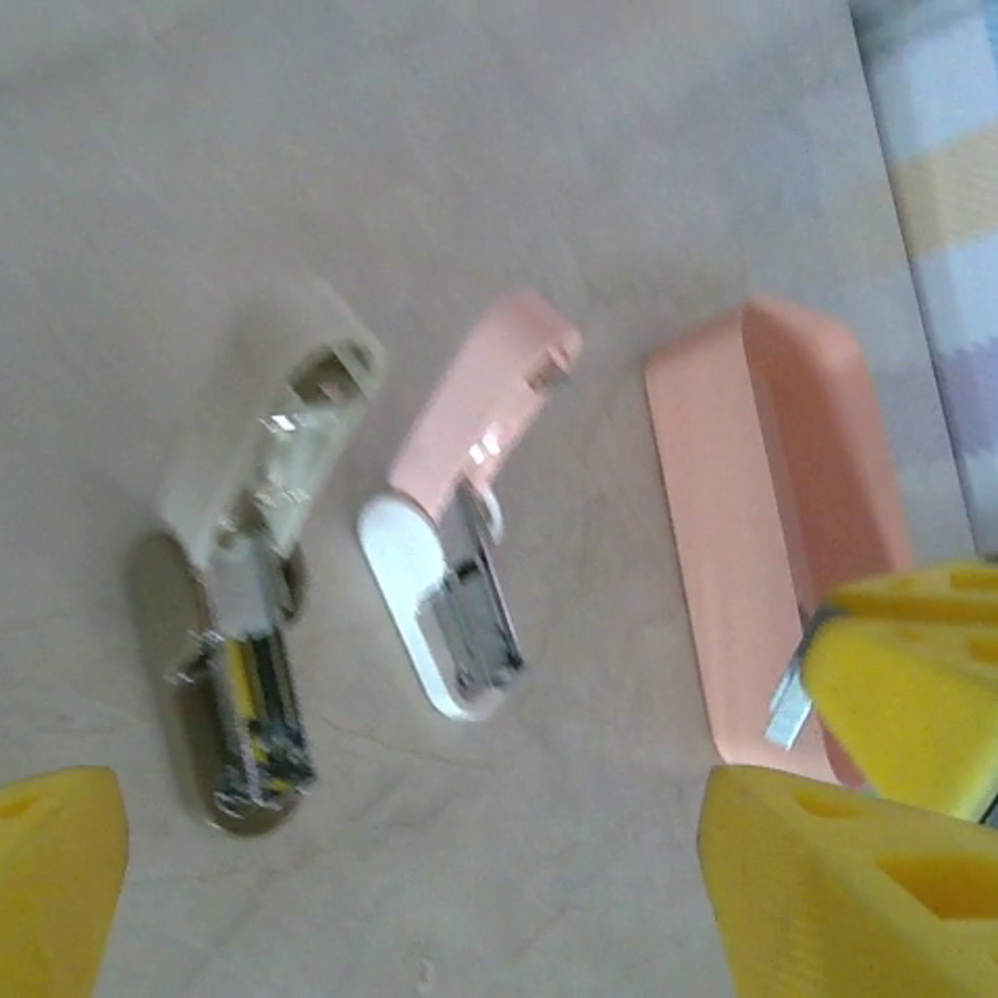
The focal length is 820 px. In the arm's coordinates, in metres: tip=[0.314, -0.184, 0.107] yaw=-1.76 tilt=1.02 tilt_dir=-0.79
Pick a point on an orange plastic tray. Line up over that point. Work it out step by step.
Orange plastic tray: pixel (757, 489)
Where the gripper would land: (95, 797)
Gap right in the image ≈ 0.200 m
Gap up in the image ≈ 0.097 m
Image right, in the arm's axes = (cos(yaw), sin(yaw)) = (cos(-1.76), sin(-1.76)) = (-0.188, -0.982)
Image up, in the arm's axes = (-sin(yaw), cos(yaw)) = (0.982, -0.188)
Move = gap right × image right + gap up × image up = 0.200 × (-0.188, -0.982) + 0.097 × (0.982, -0.188) = (0.058, -0.215) m
Target = tip + move = (0.314, -0.184) + (0.058, -0.215) = (0.372, -0.399) m
Distance to move = √(0.058² + (-0.215)²) = 0.223 m
Lined up already (within 0.02 m)? 0.223 ≥ 0.02, so no
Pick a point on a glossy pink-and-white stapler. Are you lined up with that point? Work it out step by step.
Glossy pink-and-white stapler: pixel (429, 531)
Where the gripper would land: (95, 797)
Gap right in the image ≈ 0.060 m
Gap up in the image ≈ 0.058 m
Image right, in the arm's axes = (cos(yaw), sin(yaw)) = (cos(-1.76), sin(-1.76)) = (-0.188, -0.982)
Image up, in the arm's axes = (-sin(yaw), cos(yaw)) = (0.982, -0.188)
Move = gap right × image right + gap up × image up = 0.060 × (-0.188, -0.982) + 0.058 × (0.982, -0.188) = (0.046, -0.070) m
Target = tip + move = (0.314, -0.184) + (0.046, -0.070) = (0.360, -0.254) m
Distance to move = √(0.046² + (-0.070)²) = 0.084 m
Lined up (within 0.02 m)? 0.084 ≥ 0.02, so no
